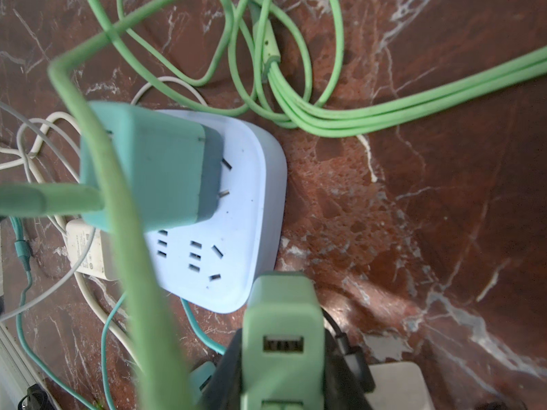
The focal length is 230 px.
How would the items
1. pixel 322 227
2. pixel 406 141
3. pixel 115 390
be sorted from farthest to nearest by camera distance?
pixel 115 390, pixel 322 227, pixel 406 141

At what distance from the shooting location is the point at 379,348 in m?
0.116

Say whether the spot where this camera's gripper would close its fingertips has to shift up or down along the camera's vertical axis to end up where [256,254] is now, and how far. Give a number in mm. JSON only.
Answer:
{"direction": "up", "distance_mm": 28}

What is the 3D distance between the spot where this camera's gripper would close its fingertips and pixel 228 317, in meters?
0.081

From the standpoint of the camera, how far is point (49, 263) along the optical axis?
1.006ft

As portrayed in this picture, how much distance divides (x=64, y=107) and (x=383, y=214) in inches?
12.51

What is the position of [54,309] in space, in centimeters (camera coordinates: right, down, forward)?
(-29.1, 13.1, 31.4)

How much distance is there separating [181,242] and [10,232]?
42.6 centimetres

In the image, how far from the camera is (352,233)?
117 mm

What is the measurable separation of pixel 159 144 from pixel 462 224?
0.401 ft

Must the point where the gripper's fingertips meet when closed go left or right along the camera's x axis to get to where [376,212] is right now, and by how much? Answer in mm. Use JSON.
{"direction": "right", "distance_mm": 49}

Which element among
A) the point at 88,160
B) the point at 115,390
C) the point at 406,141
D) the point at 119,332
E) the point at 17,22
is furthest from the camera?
the point at 17,22

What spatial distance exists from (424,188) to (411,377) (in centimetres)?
7.8

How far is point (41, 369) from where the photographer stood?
360 mm

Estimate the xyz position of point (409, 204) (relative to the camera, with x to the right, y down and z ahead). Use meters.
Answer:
(0.062, 0.000, 0.104)

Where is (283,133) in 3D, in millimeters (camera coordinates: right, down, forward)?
(6, -38, 130)

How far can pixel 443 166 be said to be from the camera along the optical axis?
0.096 metres

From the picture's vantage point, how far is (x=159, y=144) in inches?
3.15

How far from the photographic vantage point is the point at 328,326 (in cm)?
12.3

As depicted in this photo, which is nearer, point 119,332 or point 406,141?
point 406,141

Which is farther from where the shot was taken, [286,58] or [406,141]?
[286,58]

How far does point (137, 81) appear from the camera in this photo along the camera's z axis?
186 mm

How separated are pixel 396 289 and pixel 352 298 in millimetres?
22

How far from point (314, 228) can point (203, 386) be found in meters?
0.132

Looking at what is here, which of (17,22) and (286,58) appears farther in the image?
(17,22)

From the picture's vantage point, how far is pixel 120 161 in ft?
0.238

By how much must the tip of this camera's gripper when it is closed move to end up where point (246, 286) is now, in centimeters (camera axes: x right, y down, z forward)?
(-1.5, -1.2, 2.2)
